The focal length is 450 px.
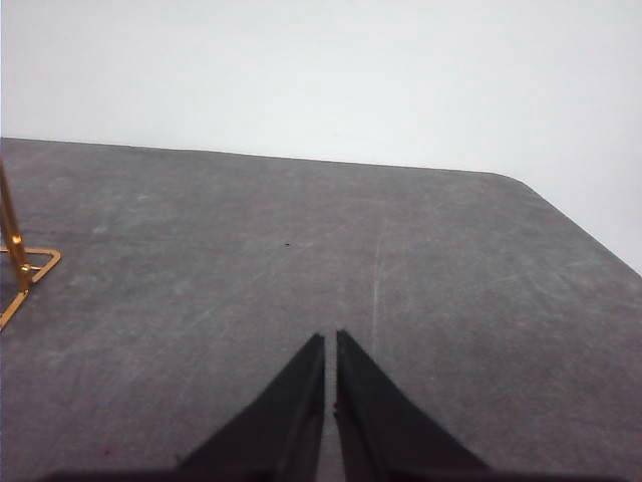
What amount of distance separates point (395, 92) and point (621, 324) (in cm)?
42.6

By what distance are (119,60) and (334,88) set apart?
303mm

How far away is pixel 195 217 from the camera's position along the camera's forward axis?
0.497m

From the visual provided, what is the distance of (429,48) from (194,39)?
328mm

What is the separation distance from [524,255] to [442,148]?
0.268 m

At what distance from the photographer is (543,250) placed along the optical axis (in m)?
0.510

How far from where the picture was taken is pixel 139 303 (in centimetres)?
35.4

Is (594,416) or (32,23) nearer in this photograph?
(594,416)

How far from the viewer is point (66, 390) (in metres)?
0.274

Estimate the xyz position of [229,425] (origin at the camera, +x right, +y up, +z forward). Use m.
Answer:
(-0.017, -0.032, 0.079)

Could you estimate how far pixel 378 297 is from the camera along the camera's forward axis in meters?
0.394

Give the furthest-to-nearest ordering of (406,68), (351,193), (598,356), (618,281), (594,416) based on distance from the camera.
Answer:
1. (406,68)
2. (351,193)
3. (618,281)
4. (598,356)
5. (594,416)

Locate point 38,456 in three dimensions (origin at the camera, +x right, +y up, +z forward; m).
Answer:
(-0.150, -0.112, 0.234)

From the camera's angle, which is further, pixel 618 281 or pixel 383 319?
pixel 618 281

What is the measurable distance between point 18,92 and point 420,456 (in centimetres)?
78.2

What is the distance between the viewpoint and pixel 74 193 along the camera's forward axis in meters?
0.520

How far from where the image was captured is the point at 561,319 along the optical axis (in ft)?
1.291

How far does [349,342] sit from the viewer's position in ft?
0.394

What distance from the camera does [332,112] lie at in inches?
26.70

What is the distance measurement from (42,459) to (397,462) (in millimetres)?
241

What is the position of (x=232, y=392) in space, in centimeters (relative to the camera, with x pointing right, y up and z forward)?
(-6.1, -9.5, 28.5)

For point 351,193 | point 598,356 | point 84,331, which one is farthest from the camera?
point 351,193

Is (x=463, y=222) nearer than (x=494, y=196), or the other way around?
(x=463, y=222)
